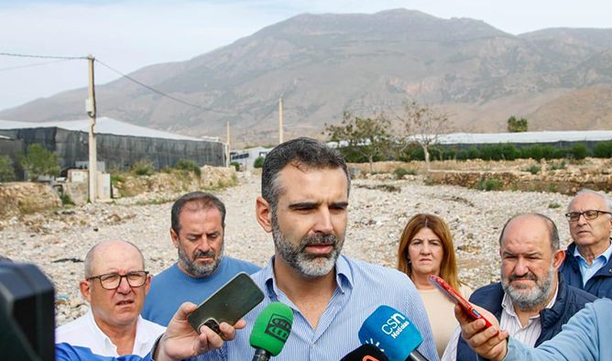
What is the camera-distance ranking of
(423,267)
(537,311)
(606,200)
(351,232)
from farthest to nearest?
(351,232) > (606,200) > (423,267) > (537,311)

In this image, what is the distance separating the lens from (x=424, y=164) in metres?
52.1

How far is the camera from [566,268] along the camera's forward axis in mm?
4994

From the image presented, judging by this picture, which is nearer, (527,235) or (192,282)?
(527,235)

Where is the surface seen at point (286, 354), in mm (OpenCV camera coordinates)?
(-72, 638, 2362)

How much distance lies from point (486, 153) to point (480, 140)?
13.0 meters

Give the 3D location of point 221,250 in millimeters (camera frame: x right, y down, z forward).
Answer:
(-621, 518, 4797)

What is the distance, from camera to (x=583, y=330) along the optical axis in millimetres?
2540

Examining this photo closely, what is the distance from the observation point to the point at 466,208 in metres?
22.8

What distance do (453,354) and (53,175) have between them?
27.0 m

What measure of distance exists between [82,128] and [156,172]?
22.8ft

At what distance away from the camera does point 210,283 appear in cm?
467

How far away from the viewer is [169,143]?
46.0 meters

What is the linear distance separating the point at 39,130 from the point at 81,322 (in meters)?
33.6

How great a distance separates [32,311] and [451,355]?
9.58 ft

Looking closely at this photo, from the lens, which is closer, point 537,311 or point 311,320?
point 311,320

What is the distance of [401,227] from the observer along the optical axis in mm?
18561

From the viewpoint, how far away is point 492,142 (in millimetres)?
61359

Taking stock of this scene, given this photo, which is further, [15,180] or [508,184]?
[508,184]

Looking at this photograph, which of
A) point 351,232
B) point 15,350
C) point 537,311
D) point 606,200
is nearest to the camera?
point 15,350

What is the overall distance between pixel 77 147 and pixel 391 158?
100 ft

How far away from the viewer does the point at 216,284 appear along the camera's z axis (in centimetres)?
467

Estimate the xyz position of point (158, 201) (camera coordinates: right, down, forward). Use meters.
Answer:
(-6.21, 0.88, 27.73)
